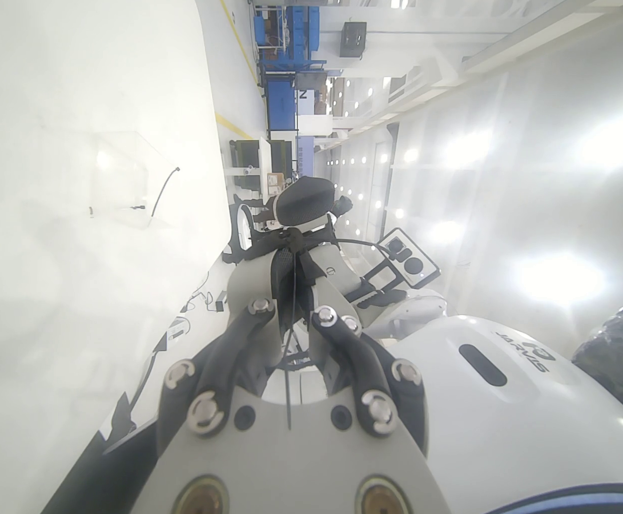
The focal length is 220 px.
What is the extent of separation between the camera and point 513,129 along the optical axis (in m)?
3.479

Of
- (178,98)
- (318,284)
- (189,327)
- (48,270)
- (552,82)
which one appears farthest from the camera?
(552,82)

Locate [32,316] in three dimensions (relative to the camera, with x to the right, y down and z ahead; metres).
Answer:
(-0.228, 0.048, 0.169)

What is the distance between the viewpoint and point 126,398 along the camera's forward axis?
2.185 feet

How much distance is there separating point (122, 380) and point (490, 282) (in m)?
4.704

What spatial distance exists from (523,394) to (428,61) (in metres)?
6.163

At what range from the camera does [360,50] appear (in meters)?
4.643

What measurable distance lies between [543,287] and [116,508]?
448.9 centimetres

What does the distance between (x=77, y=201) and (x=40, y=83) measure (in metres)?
0.101

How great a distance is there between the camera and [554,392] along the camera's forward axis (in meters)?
0.282

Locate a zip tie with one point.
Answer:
(293,316)

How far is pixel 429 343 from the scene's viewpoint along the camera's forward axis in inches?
15.64

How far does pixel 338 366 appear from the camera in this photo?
80 millimetres

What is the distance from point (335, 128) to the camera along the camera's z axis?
6.504m

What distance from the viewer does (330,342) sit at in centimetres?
8.3

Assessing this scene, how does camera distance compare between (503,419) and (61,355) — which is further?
(503,419)

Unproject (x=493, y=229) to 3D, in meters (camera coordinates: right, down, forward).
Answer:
(2.848, -0.431, 3.722)

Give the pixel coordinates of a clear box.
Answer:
(115, 165)

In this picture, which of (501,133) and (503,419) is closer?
(503,419)
